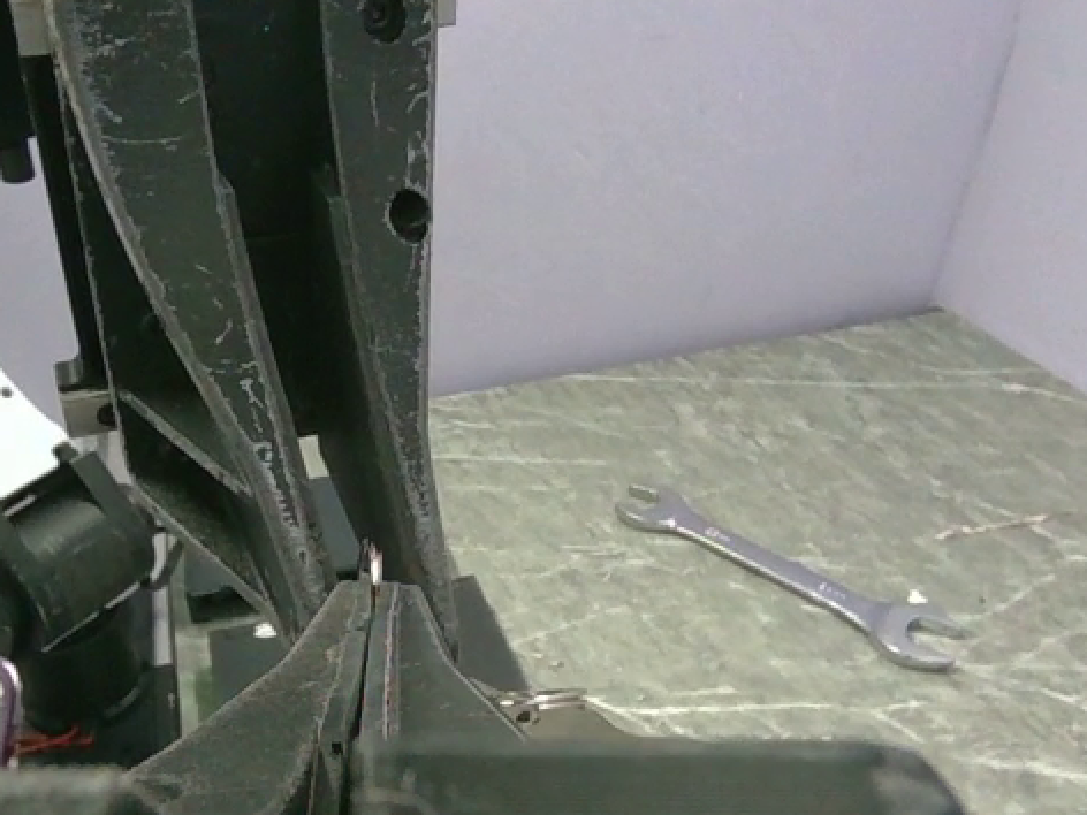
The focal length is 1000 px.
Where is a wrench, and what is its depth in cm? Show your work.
Position in the image: (671, 519)
Opposite edges: (623, 502), (909, 634)
Size in the image = √((909 − 623)² + (634 − 502)²) = 315 px
Real size ≈ 19.3 cm
Distance from the camera = focal length × real size / size in the image = 1000 × 19.3 / 315 = 61.3 cm
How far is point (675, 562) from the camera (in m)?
0.63
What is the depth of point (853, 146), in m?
0.82
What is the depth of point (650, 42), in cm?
72.6
